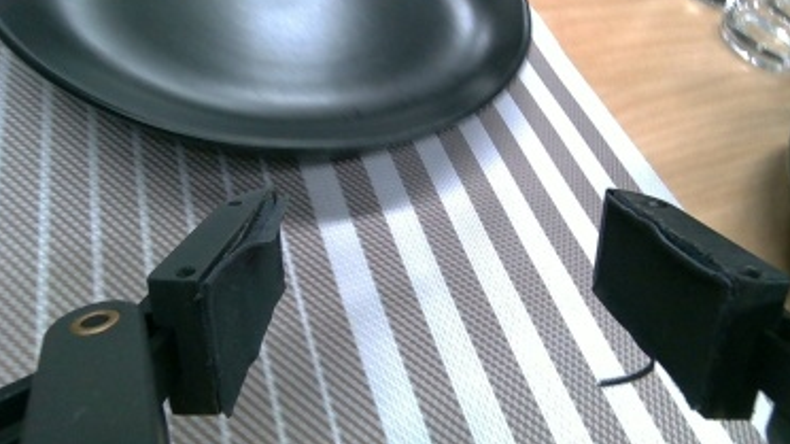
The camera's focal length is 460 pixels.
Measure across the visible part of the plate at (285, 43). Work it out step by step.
Physical span ≈ 17.4 cm
Edges: (7, 44), (527, 44)
Span in the image = 527 - 7 = 520 px
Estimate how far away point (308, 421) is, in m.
0.118
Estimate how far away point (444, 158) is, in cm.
18.0
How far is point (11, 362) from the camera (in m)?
0.111
